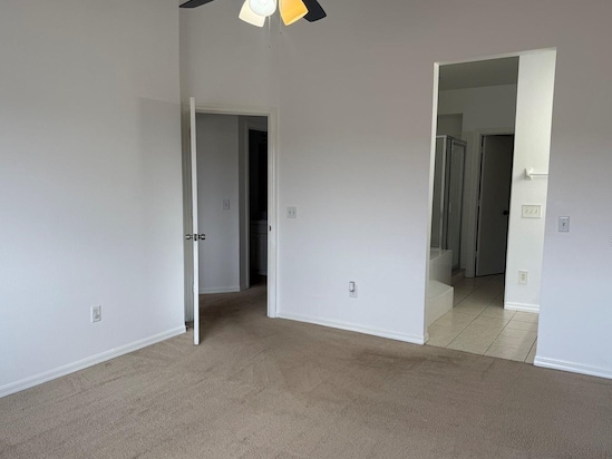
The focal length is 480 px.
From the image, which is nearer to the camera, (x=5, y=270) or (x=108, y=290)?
(x=5, y=270)

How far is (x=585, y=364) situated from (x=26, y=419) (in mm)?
3485

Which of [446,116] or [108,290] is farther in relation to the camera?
[446,116]

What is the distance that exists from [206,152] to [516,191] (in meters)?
3.29

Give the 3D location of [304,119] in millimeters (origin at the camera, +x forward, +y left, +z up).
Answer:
(4216, 12, 964)

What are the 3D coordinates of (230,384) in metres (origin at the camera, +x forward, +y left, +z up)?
(2.98, 0.48, -0.98)

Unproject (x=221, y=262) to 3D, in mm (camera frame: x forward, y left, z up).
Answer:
(5477, 981, -381)

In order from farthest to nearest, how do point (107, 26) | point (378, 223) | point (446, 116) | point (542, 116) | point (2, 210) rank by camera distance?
point (446, 116)
point (542, 116)
point (378, 223)
point (107, 26)
point (2, 210)

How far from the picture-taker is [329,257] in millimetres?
4216

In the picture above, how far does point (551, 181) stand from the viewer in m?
3.27

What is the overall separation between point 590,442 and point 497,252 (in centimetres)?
475

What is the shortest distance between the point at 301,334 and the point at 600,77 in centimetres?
280

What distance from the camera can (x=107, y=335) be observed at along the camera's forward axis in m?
3.37

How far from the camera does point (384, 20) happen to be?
149 inches

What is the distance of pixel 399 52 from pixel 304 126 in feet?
3.25

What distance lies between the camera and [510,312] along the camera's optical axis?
15.9 ft

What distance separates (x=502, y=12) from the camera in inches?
132

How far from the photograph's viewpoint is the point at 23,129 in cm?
280

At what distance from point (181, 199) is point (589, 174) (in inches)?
117

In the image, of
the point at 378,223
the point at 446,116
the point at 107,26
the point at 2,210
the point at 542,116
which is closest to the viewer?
the point at 2,210

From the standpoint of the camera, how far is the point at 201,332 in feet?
13.1

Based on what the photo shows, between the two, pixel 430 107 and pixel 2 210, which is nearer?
pixel 2 210

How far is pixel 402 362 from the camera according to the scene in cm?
342
